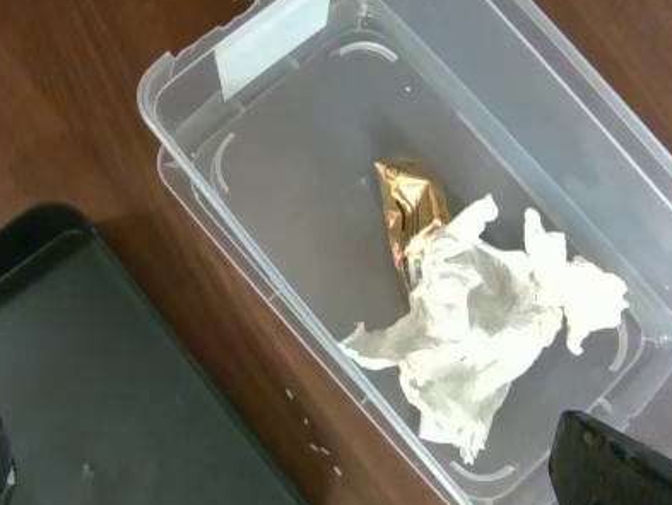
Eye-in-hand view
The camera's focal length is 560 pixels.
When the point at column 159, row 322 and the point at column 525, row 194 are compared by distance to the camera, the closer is the point at column 159, row 322.
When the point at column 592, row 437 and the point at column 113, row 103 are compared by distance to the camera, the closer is the point at column 592, row 437.
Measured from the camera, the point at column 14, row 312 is 32.2 cm away.
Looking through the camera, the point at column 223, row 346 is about 34.1 cm away.
